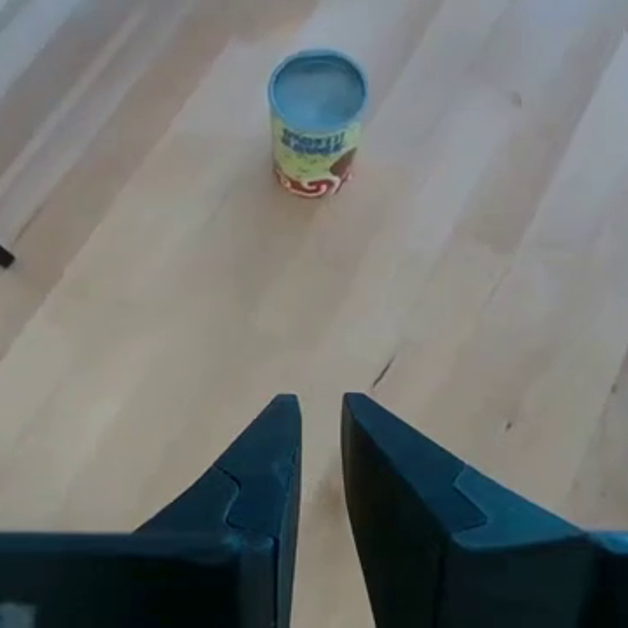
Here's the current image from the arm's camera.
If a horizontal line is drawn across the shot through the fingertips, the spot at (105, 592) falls below it.
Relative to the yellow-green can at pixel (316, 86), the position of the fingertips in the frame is lower.
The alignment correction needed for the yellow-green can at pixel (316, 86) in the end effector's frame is 2.5 cm right and 7.3 cm up.
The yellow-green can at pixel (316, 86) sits 30.8 cm from the gripper's fingertips.
